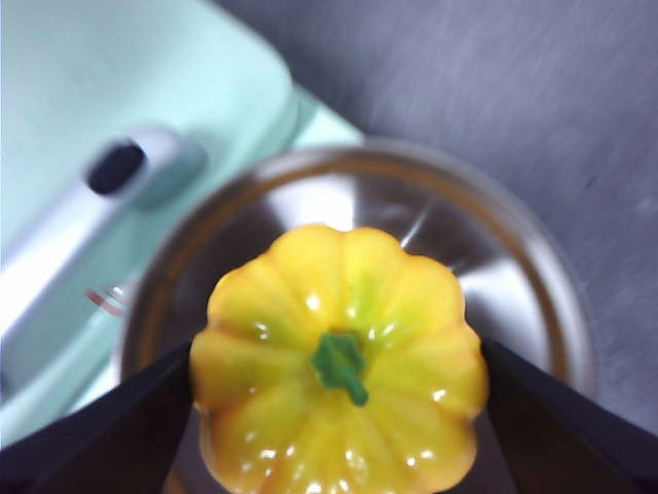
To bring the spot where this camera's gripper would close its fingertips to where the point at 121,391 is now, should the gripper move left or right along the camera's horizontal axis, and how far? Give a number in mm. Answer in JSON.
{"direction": "left", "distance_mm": 44}

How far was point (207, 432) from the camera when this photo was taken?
0.317ft

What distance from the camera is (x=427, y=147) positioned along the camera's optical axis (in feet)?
1.007

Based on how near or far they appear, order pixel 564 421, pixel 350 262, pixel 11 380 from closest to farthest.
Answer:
pixel 564 421, pixel 350 262, pixel 11 380

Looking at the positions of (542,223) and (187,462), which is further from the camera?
(542,223)

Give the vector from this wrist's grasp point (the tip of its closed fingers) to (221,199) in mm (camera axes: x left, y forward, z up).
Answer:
(39, 30, 45)

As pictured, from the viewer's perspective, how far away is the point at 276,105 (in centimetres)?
22.1

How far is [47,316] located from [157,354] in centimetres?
7.1

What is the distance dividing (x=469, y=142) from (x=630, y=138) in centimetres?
10.9

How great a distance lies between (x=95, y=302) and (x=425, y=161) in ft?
0.499

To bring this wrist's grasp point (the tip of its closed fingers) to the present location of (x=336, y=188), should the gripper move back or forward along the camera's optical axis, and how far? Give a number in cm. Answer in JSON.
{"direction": "forward", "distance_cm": 4.6}

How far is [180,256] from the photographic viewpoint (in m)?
0.156

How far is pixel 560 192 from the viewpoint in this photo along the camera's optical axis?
30.6 cm

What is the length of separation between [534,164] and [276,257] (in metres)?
0.251

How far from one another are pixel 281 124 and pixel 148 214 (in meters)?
0.076

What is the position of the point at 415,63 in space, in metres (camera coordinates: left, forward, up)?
(-0.053, 0.314, 0.123)

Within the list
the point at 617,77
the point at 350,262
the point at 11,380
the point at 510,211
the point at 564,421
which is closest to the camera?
the point at 564,421

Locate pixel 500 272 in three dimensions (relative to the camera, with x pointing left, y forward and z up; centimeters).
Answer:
(-5.7, 16.2, -0.9)

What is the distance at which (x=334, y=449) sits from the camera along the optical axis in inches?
3.49

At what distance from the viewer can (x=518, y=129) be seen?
1.018 ft

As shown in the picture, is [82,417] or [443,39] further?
[443,39]

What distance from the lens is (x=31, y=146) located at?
8.24 inches

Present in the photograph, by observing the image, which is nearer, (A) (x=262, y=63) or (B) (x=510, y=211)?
(B) (x=510, y=211)

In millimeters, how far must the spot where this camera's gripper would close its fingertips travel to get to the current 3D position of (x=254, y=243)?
69

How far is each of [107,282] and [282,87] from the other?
11.9cm

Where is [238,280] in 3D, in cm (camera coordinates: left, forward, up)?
(2.3, 10.7, -0.8)

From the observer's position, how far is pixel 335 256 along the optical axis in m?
0.109
